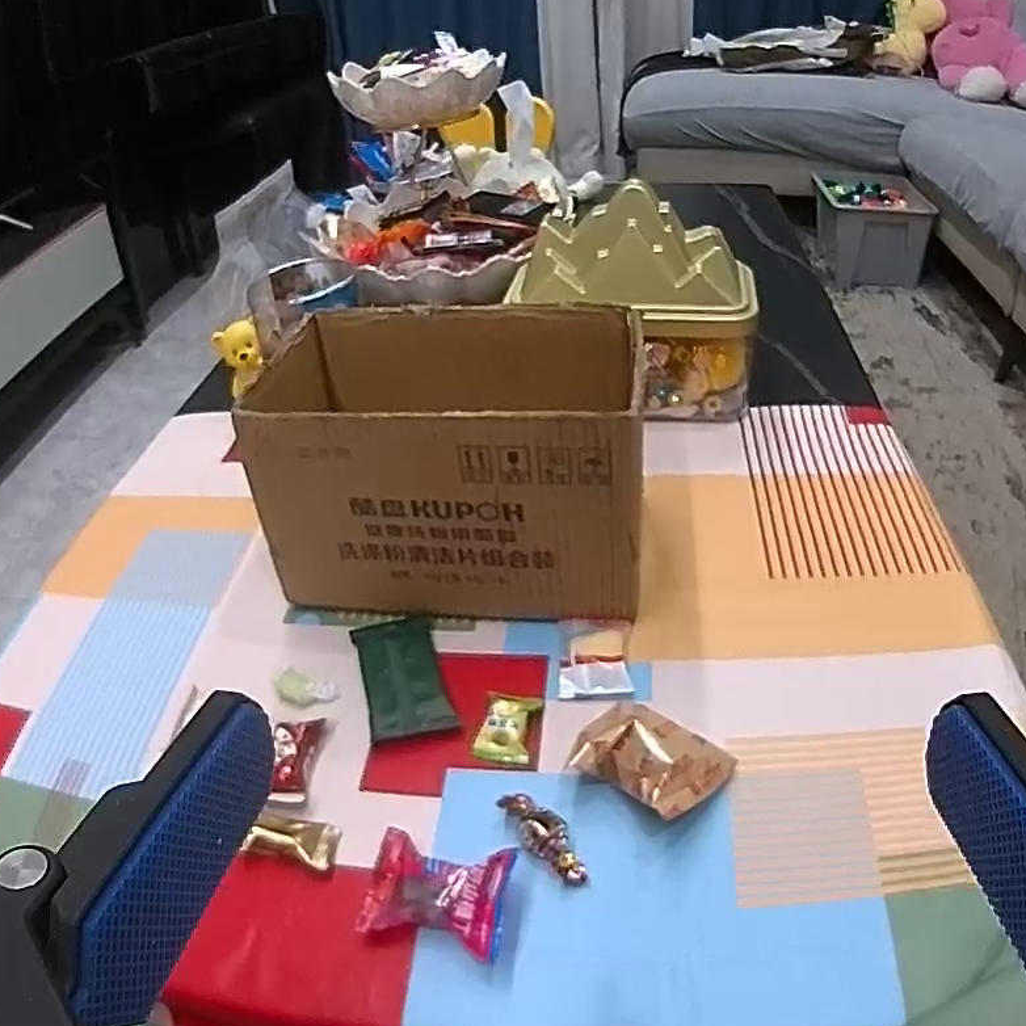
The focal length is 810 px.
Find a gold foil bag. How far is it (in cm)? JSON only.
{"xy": [652, 759], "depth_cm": 37.9}
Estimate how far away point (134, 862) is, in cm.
6.9
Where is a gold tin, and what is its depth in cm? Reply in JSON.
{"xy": [643, 277], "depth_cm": 64.3}
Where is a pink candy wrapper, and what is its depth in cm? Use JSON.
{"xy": [440, 887], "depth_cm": 33.0}
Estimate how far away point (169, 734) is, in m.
0.431
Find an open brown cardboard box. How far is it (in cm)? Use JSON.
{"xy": [453, 461], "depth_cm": 43.8}
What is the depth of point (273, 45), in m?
2.228
